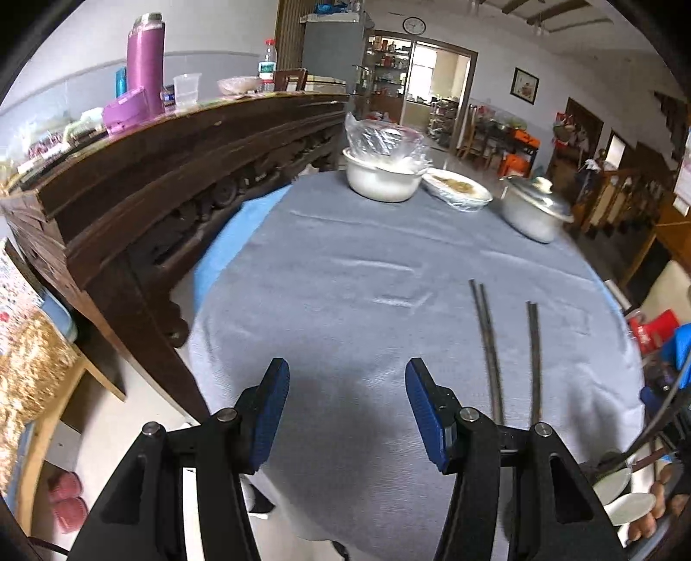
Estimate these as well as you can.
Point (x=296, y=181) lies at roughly 54.3cm from the camera.
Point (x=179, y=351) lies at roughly 35.0cm from the camera.
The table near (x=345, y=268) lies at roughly 34.8cm from the camera.
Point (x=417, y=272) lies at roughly 36.2cm from the camera.
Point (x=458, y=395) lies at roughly 23.4cm from the camera.
